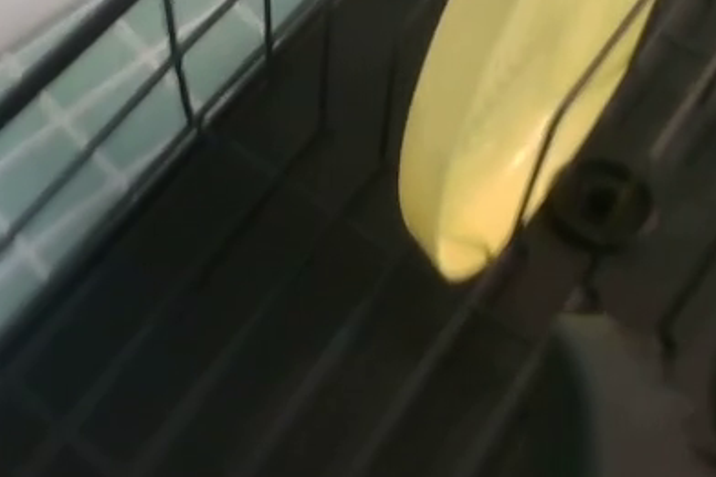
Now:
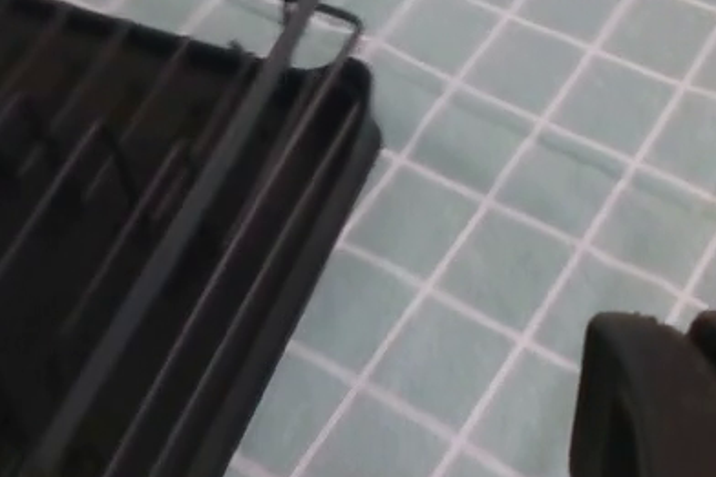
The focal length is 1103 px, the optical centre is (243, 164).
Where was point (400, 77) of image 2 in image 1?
out of view
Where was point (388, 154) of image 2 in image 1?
out of view
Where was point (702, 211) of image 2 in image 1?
out of view
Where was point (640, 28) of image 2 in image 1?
out of view
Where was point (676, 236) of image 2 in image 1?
out of view
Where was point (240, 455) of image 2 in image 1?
out of view
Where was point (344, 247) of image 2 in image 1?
out of view
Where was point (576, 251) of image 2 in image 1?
out of view
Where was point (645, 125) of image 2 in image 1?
out of view
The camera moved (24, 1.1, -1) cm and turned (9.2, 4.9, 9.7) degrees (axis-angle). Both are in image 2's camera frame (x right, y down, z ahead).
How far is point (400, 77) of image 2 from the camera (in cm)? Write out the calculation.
Match in image 1: out of view, so can't triangulate
Estimated depth: about 46.2 cm
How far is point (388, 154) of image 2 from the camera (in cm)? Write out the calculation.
Match in image 1: out of view, so can't triangulate
Estimated depth: about 43.8 cm
